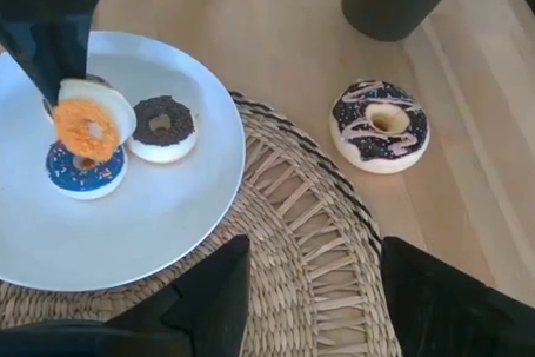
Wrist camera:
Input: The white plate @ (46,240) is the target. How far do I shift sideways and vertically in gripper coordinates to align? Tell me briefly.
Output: It's 0.160 m to the left and 0.053 m down.
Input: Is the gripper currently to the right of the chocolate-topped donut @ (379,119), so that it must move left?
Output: No
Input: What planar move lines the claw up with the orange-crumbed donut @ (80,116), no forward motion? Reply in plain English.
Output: 0.125 m to the left and 0.024 m up to line up with the orange-crumbed donut @ (80,116).
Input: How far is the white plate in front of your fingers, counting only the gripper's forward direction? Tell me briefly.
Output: Something like 0.119 m.
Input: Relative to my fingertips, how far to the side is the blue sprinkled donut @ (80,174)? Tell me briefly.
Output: 0.139 m to the left, approximately.
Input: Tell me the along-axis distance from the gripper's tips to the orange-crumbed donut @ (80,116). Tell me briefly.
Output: Approximately 0.122 m.
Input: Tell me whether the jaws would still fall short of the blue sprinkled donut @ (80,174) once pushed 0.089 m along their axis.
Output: Yes
